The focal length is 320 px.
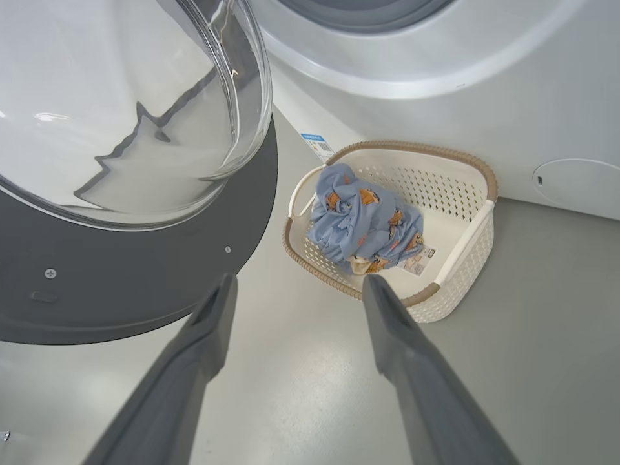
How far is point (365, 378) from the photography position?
47.2 cm

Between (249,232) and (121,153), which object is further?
(249,232)

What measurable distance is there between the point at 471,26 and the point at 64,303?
40.2 cm

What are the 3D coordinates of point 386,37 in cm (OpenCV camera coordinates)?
(8.3, -21.1, 34.5)

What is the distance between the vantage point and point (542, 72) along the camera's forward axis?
27.0 centimetres

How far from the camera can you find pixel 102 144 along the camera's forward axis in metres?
0.226

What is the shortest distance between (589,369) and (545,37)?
1.098ft

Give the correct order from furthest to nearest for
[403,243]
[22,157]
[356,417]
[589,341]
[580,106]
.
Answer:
1. [403,243]
2. [356,417]
3. [589,341]
4. [580,106]
5. [22,157]

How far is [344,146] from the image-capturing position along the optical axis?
1.927 ft

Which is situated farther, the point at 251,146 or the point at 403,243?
the point at 403,243

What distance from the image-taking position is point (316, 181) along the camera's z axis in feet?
1.653

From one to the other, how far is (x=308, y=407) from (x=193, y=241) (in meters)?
0.342

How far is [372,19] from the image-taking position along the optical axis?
0.334 metres

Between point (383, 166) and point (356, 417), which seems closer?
point (356, 417)

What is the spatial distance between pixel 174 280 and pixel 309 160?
584 millimetres

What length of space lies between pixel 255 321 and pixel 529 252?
1.574 feet

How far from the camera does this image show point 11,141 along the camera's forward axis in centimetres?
19.4

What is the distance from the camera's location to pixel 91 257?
22.9cm

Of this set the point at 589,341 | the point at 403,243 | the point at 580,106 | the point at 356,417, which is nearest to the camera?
the point at 580,106

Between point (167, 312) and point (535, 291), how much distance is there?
432 mm

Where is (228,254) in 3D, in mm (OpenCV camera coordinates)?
(-89, 24, 342)

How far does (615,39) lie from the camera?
0.716ft

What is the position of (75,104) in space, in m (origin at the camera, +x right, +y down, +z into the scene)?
(-0.166, -0.091, 0.209)
